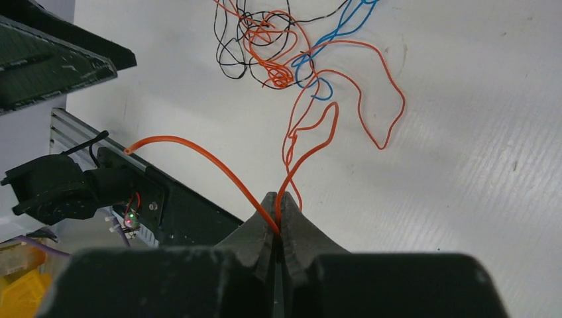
Which of the spot at (368, 176) and the spot at (24, 54) is the camera farther from?
Answer:
The spot at (368, 176) is the farther one.
Based on this photo, what's the distance between the spot at (547, 262) and the spot at (103, 213)?
Answer:
I get 59.0 cm.
How far off is the spot at (144, 261) from the spot at (24, 54)?
Answer:
Best guess: 20.9 cm.
depth from camera for the spot at (526, 124)
Answer:
Approximately 21.3 cm.
Estimate the distance between the camera and the spot at (103, 213).
Answer:
The depth is 50.5 cm.
Who is nearer to the camera, the spot at (264, 108) or the spot at (547, 262)?
Answer:
The spot at (547, 262) is closest.
